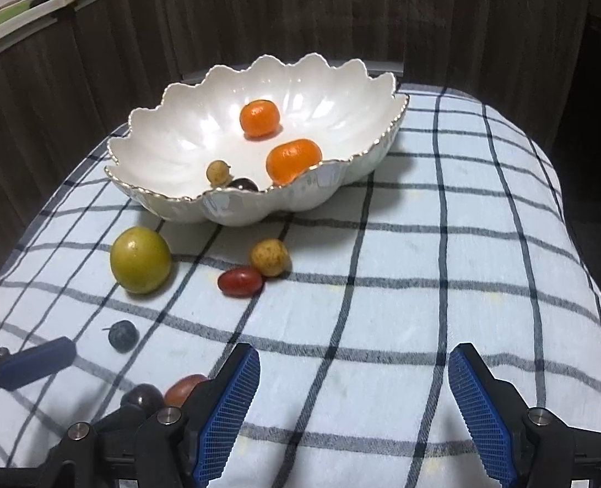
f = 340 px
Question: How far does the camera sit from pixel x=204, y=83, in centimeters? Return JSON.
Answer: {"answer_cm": 38.0}

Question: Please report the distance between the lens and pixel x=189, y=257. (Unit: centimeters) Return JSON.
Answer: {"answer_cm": 25.8}

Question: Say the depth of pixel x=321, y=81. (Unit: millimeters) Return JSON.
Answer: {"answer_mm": 372}

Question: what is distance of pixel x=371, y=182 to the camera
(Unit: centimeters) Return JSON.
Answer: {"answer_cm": 29.1}

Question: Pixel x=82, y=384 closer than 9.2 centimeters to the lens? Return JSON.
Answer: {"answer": false}

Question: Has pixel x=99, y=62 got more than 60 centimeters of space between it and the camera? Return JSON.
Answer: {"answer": true}

